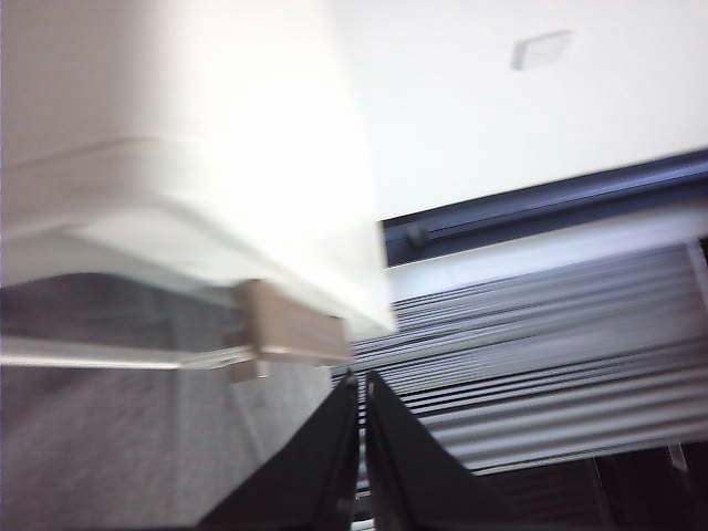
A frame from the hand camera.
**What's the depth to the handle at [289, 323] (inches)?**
7.7

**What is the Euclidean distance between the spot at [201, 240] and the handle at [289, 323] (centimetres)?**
7.2

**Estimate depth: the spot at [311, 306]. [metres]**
0.230

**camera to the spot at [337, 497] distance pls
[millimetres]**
83

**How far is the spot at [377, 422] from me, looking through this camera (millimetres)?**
94

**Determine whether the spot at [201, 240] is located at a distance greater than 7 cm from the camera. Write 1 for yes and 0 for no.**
1

